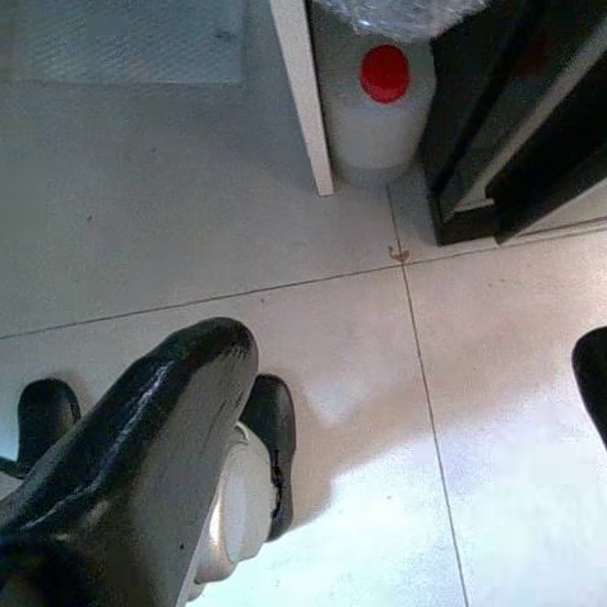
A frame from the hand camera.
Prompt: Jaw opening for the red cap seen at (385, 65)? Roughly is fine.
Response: Just about 43 mm.

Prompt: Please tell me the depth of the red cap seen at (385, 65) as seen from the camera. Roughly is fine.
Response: It's roughly 455 mm from the lens.

